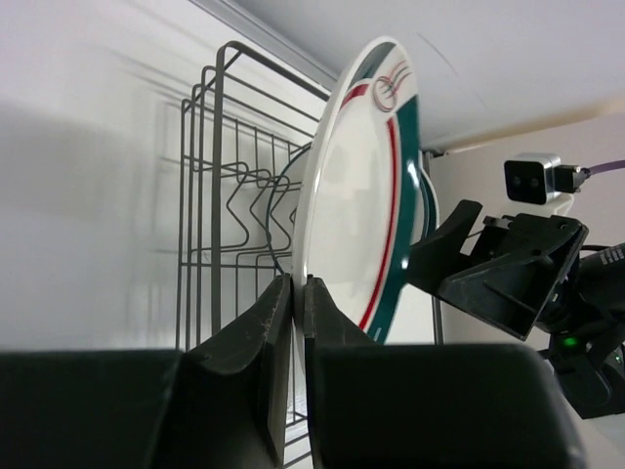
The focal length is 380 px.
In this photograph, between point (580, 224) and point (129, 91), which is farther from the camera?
point (129, 91)

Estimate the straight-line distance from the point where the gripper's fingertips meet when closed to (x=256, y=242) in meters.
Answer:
0.34

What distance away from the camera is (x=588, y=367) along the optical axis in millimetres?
346

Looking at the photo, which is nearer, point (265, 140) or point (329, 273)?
point (329, 273)

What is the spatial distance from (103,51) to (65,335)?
0.26 metres

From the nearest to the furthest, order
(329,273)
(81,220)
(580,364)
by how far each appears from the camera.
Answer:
(329,273)
(81,220)
(580,364)

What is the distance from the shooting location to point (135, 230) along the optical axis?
14.14 inches

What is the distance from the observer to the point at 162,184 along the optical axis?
38.7 centimetres

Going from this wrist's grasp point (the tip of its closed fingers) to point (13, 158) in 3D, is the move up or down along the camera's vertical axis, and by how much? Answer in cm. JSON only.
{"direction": "up", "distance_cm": 7.7}

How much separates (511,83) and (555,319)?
24.39 inches

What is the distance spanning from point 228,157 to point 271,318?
1.284ft

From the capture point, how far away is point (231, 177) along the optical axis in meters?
0.46

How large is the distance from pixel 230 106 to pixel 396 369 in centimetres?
48.4

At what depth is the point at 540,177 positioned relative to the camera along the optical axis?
317mm

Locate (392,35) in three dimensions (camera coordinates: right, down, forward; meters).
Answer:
(0.126, -0.330, 0.629)

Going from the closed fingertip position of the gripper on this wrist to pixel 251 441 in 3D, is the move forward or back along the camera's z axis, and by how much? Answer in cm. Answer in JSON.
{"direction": "back", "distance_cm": 8.5}

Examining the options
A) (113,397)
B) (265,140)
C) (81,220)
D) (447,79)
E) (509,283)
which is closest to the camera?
(113,397)

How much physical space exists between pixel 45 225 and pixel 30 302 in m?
0.06

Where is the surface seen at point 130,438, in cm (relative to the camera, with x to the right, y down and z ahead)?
(-1.4, 1.6, 2.9)

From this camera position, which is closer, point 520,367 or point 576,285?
point 520,367

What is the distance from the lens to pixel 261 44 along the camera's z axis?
538 millimetres

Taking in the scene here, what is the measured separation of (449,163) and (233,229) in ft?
2.82

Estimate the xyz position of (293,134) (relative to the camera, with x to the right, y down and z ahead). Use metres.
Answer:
(-0.033, -0.148, 0.564)

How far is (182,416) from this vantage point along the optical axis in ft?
0.12

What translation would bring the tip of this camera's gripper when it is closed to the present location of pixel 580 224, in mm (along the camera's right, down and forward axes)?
(203, -26, 132)

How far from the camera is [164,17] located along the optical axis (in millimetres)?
411

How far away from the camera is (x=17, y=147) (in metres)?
0.29
